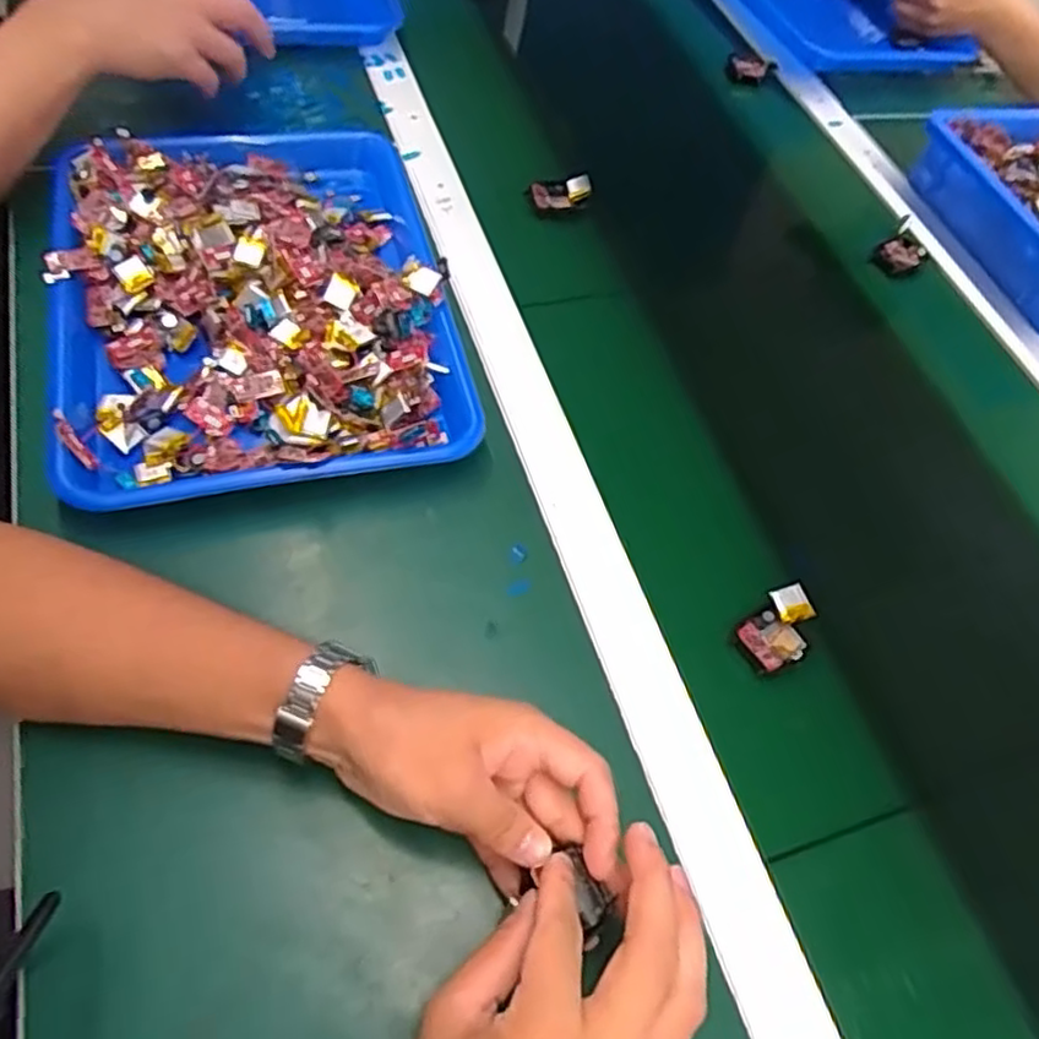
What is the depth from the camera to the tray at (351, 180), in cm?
54.5
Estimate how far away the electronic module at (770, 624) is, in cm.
47.6
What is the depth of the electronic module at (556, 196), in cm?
67.6
